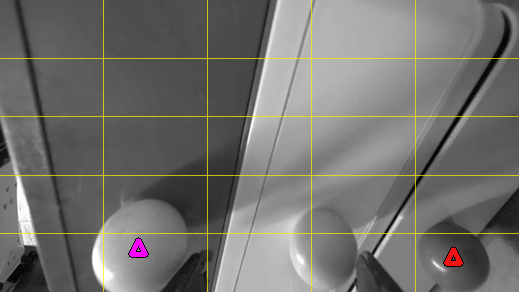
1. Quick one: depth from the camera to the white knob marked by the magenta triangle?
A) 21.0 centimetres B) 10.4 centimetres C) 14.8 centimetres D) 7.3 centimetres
D
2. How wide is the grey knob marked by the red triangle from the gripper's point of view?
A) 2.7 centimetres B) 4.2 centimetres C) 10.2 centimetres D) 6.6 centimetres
A
